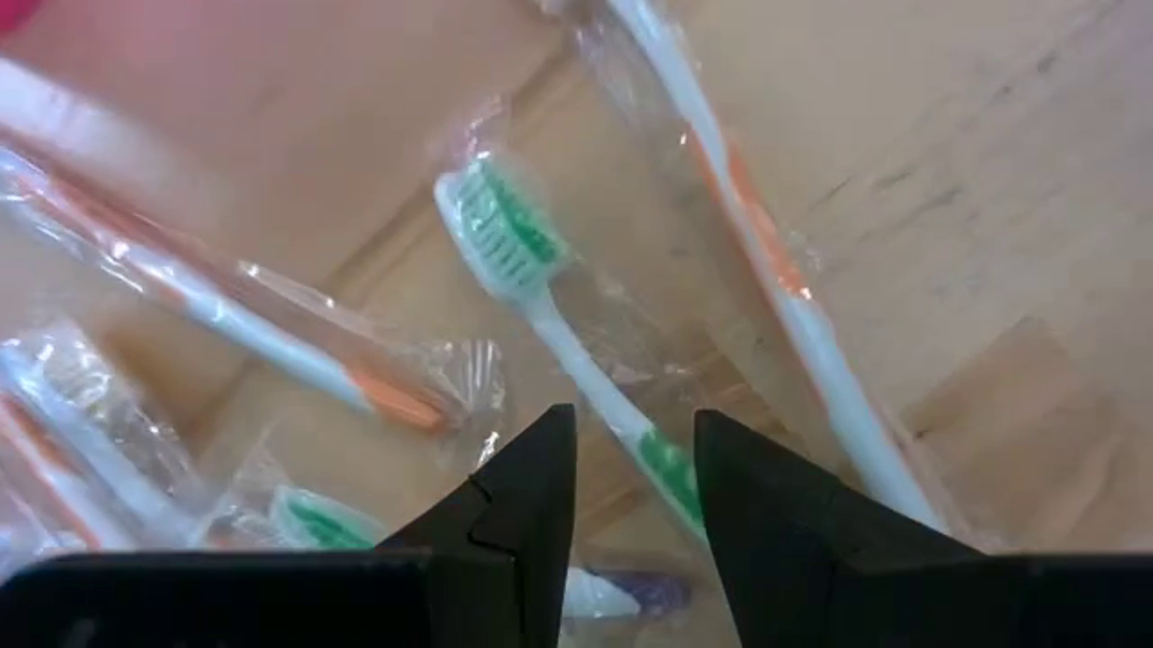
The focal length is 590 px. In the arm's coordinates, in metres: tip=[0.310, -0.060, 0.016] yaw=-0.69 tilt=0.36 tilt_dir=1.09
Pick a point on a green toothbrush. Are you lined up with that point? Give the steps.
Green toothbrush: pixel (575, 366)
Where the gripper would land: (635, 422)
Gap right in the picture ≈ -0.012 m
Gap up in the picture ≈ 0.012 m
Picture right, in the arm's axes = (cos(yaw), sin(yaw)) = (cos(-0.69), sin(-0.69)) = (0.771, -0.637)
Picture up, in the arm's axes = (-sin(yaw), cos(yaw)) = (0.637, 0.771)
Move = gap right × picture right + gap up × picture up = -0.012 × (0.771, -0.637) + 0.012 × (0.637, 0.771) = (-0.002, 0.017) m
New position = tip + move = (0.310, -0.060) + (-0.002, 0.017) = (0.308, -0.043) m
Distance to move = √((-0.002)² + 0.017²) = 0.017 m
Lined up (within 0.02 m)? 0.017 < 0.02, so yes
